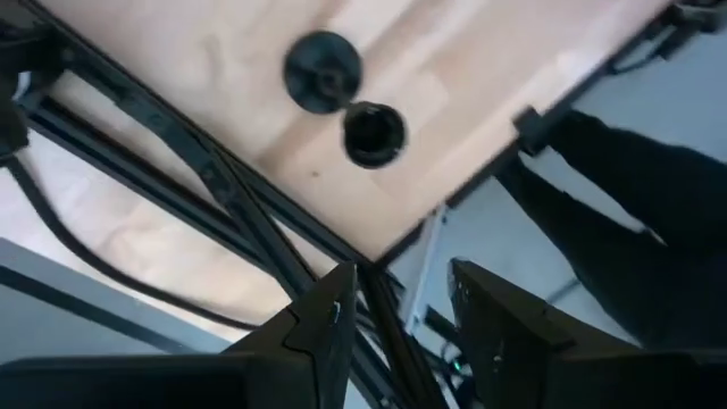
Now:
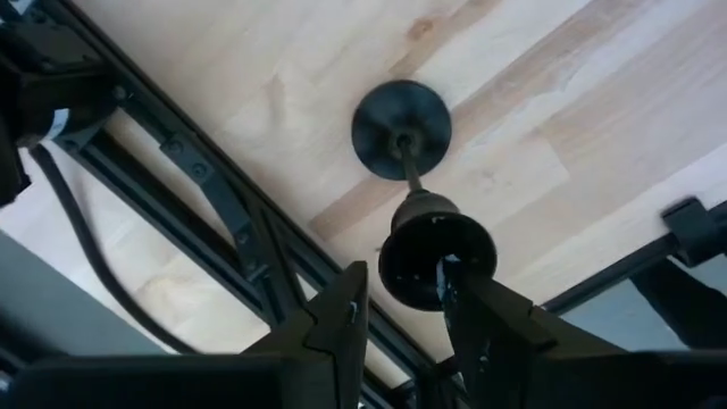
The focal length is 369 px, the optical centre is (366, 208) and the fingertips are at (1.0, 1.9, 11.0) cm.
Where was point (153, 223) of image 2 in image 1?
[115, 176]
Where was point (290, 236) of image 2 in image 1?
[245, 172]
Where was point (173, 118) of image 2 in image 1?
[122, 77]
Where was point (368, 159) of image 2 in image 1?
[300, 99]
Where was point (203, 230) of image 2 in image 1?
[163, 178]
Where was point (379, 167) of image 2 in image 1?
[310, 104]
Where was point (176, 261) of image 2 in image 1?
[138, 211]
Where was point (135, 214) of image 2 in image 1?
[94, 169]
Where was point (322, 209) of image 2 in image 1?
[265, 146]
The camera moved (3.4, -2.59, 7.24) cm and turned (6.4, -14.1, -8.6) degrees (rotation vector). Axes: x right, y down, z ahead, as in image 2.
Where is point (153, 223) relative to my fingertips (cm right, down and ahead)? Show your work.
Same point in image 1: (115, 176)
Lens distortion: small
Corrected for the turn = (115, 176) rotated by (-6.4, 14.1, 8.6) degrees = (235, 192)
Disparity in x = 235 − 153 = 82 px
Pixels from centre = 235 − 366 = -131 px
Depth = (focal length × move right − pixels from centre × move ahead) / disparity = (369 × 3.4 − (-131) × 7.24) / 82 = (1254.6 − (-948.44)) / 82 = 2203.04 / 82 = 26.9 cm
Right of the camera = (x − centre x) × depth / focal length = (153 − 366) × 26.9 / 369 = -15.5 cm
Down from the camera = (y − centre y) × depth / focal length = (223 − 208) × 26.9 / 369 = 1.1 cm
From the fingertips = (right, down, depth) − fingertips = (-15.5, 1.1, 26.9) − (1.0, 1.9, 11.0) = (-16.5, -0.8, 15.9) cm
Between the fingers? no
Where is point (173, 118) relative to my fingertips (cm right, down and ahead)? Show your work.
Same point in image 1: (122, 77)
Lens distortion: small
Corrected for the turn = (122, 77) rotated by (-6.4, 14.1, 8.6) degrees = (257, 110)
Disparity in x = 257 − 173 = 84 px
Pixels from centre = 257 − 366 = -109 px
Depth = (focal length × move right − pixels from centre × move ahead) / disparity = (369 × 3.4 − (-109) × 7.24) / 84 = (1254.6 − (-789.16)) / 84 = 2043.76 / 84 = 24.3 cm
Right of the camera = (x − centre x) × depth / focal length = (173 − 366) × 24.3 / 369 = -12.7 cm
Down from the camera = (y − centre y) × depth / focal length = (118 − 208) × 24.3 / 369 = -5.9 cm
From the fingertips = (right, down, depth) − fingertips = (-12.7, -5.9, 24.3) − (1.0, 1.9, 11.0) = (-13.7, -7.8, 13.3) cm
Between the fingers? no
